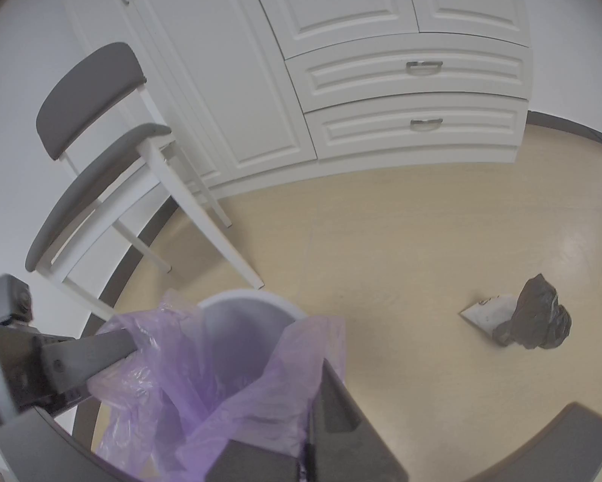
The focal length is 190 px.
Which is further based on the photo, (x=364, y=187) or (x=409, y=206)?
(x=364, y=187)

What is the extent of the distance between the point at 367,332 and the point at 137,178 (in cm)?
49.3

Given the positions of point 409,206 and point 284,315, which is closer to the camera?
point 284,315

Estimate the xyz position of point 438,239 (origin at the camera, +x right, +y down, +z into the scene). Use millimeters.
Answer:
(341, -8, 425)

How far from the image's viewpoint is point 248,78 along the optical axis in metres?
0.53

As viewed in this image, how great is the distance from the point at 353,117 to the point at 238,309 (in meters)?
0.66

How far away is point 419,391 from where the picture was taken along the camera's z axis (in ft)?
0.79

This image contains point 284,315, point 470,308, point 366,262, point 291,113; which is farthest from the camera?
point 291,113

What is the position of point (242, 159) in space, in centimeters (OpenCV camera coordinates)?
(-24.8, -34.8, 78.5)

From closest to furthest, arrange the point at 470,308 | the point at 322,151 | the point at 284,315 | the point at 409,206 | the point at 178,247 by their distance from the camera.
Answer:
the point at 284,315 < the point at 470,308 < the point at 409,206 < the point at 322,151 < the point at 178,247

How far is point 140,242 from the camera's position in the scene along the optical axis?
0.62 meters

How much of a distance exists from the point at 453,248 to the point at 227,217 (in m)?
0.76

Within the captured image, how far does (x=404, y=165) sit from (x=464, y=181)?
226 mm

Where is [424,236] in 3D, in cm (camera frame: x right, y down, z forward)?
(31.4, -1.6, 44.7)

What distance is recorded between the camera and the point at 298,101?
57.5cm

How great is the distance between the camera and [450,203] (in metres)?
0.49

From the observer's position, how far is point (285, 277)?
508 millimetres

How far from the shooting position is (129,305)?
2.209ft

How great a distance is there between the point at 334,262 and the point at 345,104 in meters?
0.50

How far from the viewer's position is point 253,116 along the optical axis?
63.6 cm

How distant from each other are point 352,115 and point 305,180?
325 mm

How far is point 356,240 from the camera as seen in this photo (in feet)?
1.69

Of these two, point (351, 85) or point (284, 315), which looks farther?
point (351, 85)
